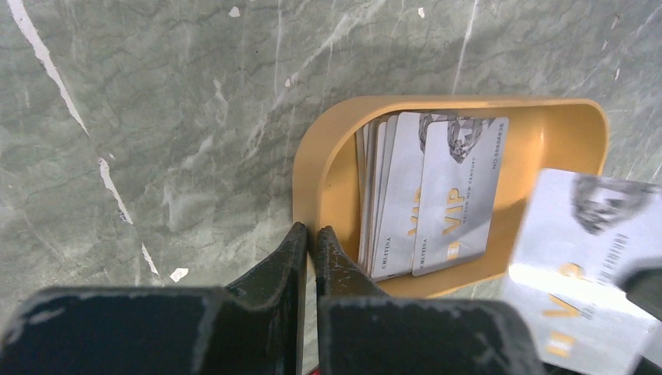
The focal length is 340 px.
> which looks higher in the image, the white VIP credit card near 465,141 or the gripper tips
The white VIP credit card near 465,141.
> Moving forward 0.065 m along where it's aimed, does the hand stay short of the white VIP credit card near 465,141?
No.
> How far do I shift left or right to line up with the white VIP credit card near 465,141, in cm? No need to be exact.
right 7
